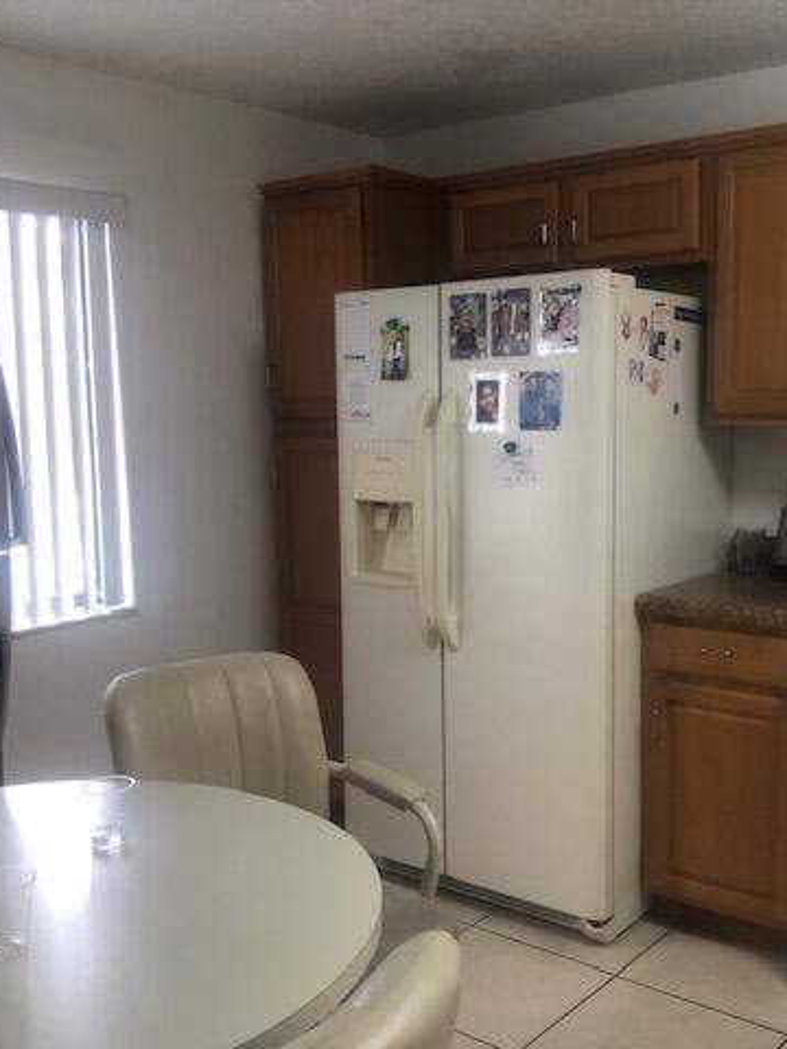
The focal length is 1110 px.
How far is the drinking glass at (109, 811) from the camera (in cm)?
184.7
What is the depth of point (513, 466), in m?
2.877
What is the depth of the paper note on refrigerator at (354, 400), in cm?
318.2
